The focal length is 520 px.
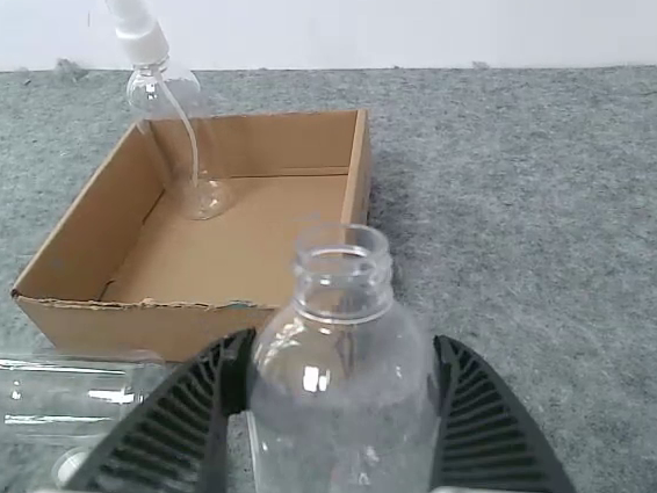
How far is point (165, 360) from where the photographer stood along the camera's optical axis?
25.9cm

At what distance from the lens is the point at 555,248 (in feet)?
0.93

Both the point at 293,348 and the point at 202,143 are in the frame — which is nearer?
the point at 293,348

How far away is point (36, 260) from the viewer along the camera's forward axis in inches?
10.17

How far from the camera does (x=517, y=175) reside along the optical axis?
329mm

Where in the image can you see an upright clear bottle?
(344, 345)

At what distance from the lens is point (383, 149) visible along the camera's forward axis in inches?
14.61

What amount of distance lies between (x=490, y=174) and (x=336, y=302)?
251 mm

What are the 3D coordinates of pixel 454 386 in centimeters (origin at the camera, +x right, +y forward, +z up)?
(2.6, 10.8, -2.9)

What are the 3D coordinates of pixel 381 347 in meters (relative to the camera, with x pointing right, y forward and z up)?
(0.011, 0.112, -0.022)

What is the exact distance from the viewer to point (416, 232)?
12.10 inches

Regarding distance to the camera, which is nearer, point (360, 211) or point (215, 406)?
point (215, 406)

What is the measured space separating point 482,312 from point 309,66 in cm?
30.3

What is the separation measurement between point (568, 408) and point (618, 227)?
0.386 feet

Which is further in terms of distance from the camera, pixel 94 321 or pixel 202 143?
pixel 202 143

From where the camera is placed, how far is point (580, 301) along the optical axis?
0.26 m

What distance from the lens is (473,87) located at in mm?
410

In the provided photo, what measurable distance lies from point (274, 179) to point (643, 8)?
0.951 feet
